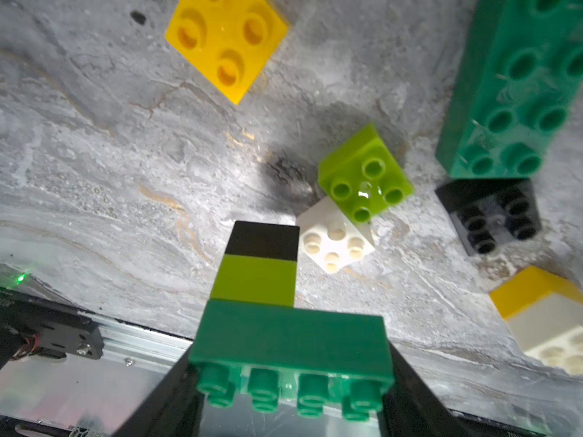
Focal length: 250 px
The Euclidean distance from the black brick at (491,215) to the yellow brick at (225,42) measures 13.2 cm.
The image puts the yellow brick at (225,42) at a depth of 8.5 cm.
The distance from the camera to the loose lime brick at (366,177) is 10.7 cm.
